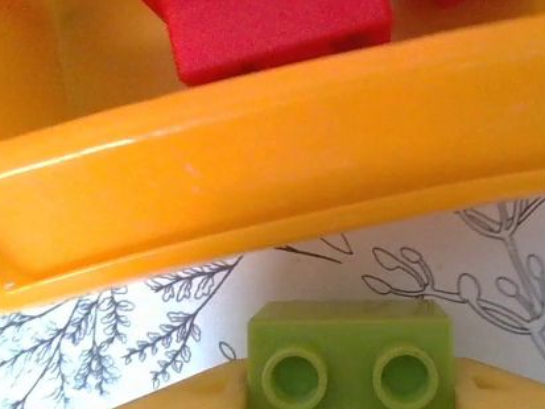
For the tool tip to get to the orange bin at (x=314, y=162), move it 0.5 centimeters to the left, 4.7 centimeters up and 0.9 centimeters back.
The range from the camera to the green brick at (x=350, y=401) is 7.8 centimeters.
